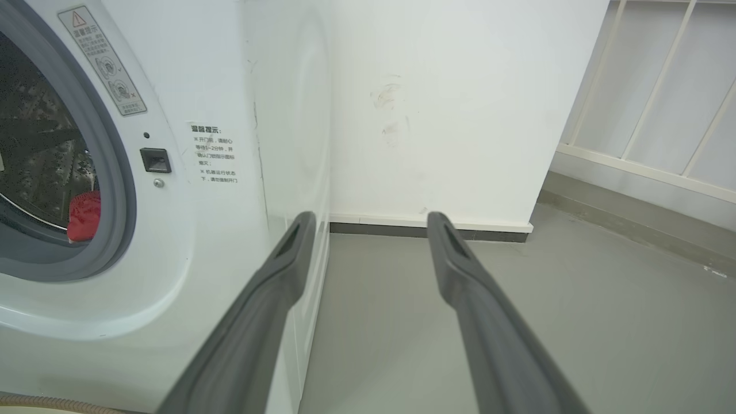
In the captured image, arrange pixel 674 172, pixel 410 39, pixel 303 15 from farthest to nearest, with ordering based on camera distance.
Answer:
1. pixel 674 172
2. pixel 410 39
3. pixel 303 15

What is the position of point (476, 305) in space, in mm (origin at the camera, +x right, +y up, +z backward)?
(29, -26, -74)

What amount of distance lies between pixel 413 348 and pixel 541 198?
3.277 ft

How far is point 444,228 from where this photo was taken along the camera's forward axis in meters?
0.102

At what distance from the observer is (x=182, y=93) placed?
0.202m

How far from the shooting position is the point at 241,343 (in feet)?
0.209

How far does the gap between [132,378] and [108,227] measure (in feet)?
0.884

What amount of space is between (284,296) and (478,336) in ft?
0.176

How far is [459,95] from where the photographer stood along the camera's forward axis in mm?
786

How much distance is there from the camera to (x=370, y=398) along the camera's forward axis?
535 millimetres

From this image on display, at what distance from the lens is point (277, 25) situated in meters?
0.246

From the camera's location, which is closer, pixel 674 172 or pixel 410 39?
pixel 410 39

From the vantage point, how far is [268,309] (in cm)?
7.4

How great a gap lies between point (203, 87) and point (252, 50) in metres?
0.044

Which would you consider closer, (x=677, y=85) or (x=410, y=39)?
(x=410, y=39)

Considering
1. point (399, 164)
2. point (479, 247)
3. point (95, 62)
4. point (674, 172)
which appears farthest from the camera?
point (674, 172)

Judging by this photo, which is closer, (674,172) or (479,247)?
(479,247)

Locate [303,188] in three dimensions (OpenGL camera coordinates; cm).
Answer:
(-9.3, 2.4, -42.0)

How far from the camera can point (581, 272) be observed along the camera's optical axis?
2.878ft

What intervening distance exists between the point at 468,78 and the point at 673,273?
36.79 inches

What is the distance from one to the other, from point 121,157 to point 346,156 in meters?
0.666

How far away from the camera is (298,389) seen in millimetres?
478

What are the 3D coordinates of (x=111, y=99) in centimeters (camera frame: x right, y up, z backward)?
(-20.9, 8.7, -22.3)
